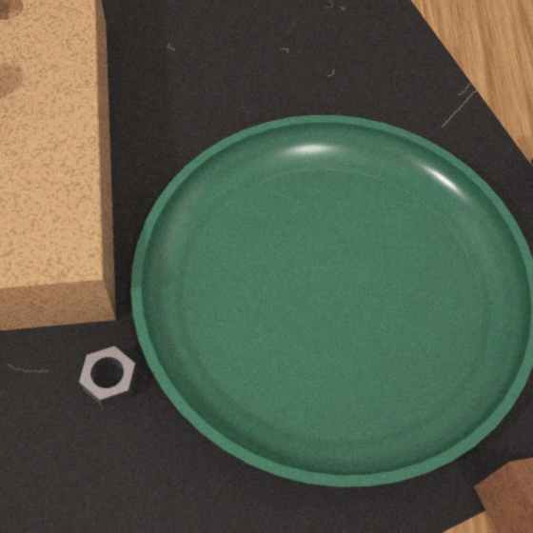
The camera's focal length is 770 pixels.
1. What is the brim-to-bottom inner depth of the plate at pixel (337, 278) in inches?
0.5 in.
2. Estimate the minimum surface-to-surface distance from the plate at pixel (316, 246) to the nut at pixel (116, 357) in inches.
0.3 in.
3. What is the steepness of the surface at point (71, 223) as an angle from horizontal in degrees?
0 degrees.
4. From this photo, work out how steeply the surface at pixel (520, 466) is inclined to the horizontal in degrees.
51 degrees.
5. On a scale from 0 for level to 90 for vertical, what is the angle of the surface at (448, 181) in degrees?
42 degrees.
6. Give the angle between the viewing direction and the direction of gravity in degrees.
27 degrees.
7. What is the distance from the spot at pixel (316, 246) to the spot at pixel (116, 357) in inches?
3.8 in.
